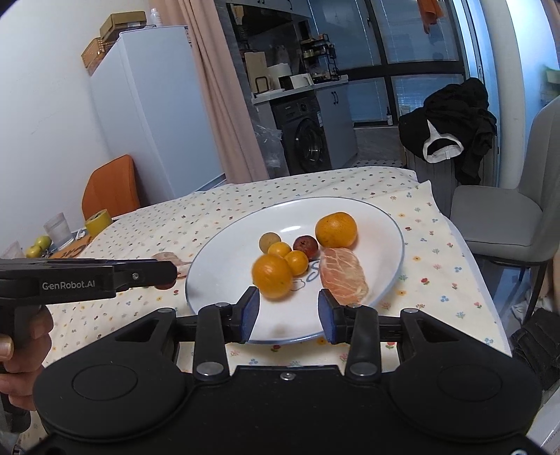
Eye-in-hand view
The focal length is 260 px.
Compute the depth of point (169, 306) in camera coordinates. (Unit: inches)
10.5 inches
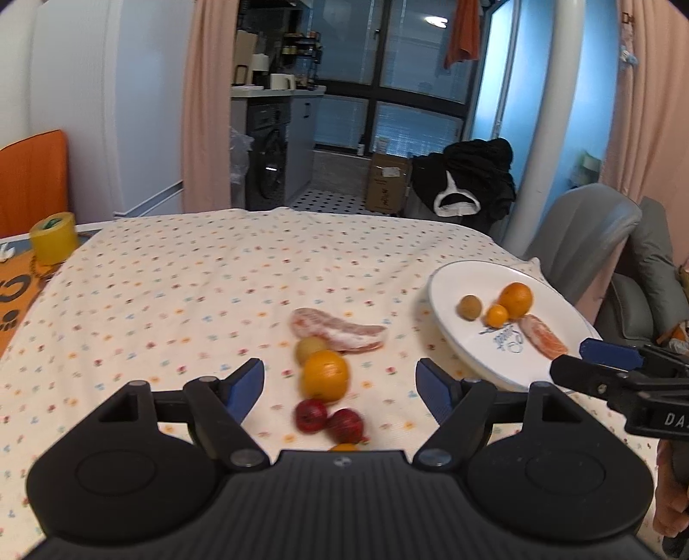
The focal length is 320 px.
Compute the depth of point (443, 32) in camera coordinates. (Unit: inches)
75.0 inches
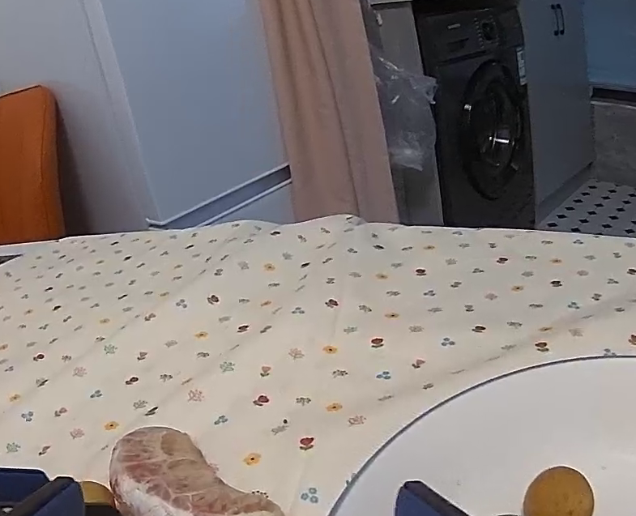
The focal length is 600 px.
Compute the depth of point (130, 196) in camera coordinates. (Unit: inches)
41.5 inches
